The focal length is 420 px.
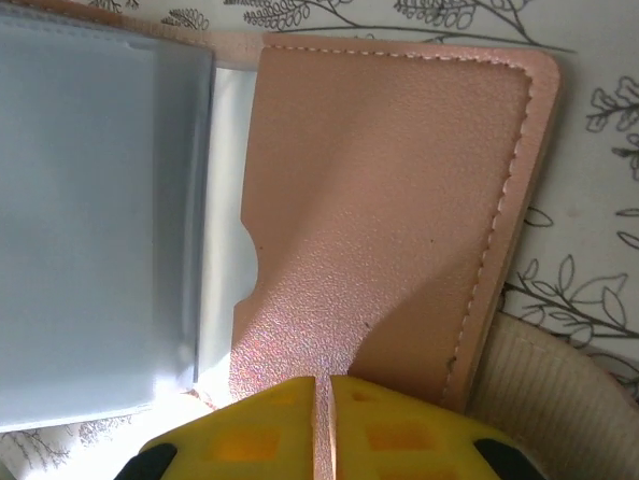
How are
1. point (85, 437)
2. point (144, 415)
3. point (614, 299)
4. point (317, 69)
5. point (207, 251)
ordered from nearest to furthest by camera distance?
point (614, 299)
point (317, 69)
point (207, 251)
point (144, 415)
point (85, 437)

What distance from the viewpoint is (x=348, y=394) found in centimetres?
7.9

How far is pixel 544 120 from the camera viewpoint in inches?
2.49

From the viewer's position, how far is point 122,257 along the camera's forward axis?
0.10 metres

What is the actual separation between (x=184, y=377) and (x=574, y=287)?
4.10 inches

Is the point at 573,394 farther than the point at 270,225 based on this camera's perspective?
No

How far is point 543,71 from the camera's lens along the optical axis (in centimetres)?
6.3

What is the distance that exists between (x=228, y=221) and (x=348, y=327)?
41mm

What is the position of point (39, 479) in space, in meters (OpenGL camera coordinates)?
(-0.161, -0.137, -0.239)

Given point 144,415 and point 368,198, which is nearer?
point 368,198

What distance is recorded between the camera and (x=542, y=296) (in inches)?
2.73

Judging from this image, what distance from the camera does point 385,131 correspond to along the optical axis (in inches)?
3.05

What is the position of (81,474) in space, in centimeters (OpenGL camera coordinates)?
(-11.5, -11.3, -20.1)

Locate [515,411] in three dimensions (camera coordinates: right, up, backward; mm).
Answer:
(34, -30, -74)

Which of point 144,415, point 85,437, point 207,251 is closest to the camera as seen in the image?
point 207,251

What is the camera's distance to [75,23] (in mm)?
86

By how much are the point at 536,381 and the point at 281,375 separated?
0.187 feet

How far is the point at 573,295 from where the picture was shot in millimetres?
67

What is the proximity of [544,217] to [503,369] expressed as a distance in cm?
2.7

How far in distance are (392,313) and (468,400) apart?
0.02 m

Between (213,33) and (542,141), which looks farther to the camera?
(213,33)

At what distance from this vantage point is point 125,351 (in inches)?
4.40

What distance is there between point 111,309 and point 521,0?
0.359ft
